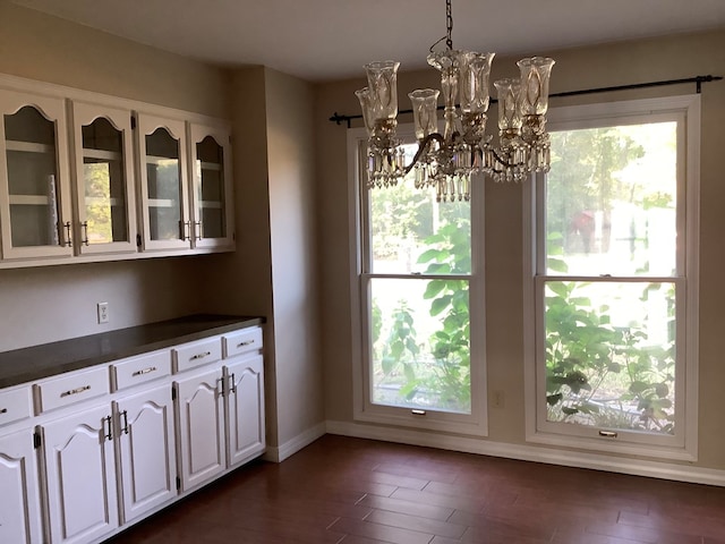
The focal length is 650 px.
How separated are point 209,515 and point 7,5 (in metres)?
2.54

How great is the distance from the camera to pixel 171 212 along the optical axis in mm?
3582

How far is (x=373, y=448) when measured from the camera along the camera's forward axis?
167 inches

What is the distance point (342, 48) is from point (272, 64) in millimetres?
530

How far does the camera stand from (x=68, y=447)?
8.99ft

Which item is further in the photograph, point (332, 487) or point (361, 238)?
point (361, 238)

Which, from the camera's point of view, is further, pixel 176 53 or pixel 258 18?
pixel 176 53

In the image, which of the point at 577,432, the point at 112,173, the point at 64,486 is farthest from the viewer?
the point at 577,432

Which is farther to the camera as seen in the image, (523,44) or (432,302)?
(432,302)

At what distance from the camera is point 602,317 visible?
12.4 ft

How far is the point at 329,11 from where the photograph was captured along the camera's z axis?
294cm

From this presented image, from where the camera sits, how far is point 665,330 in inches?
143

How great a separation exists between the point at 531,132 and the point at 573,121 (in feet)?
6.20

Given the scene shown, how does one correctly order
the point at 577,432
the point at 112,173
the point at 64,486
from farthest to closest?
1. the point at 577,432
2. the point at 112,173
3. the point at 64,486

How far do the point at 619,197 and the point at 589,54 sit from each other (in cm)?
82

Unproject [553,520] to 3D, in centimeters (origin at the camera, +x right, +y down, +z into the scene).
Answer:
(93, 121, 315)

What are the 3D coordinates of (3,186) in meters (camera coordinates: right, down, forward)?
(-1.50, -0.36, 2.71)

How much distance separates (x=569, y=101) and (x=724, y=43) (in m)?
0.80

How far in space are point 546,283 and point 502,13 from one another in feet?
5.25

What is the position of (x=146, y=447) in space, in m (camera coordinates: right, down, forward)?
(-1.04, 0.85, 3.13)

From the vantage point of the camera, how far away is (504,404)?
4.02 m

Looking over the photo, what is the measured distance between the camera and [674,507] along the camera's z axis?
328 centimetres

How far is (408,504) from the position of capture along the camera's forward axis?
3.37 metres
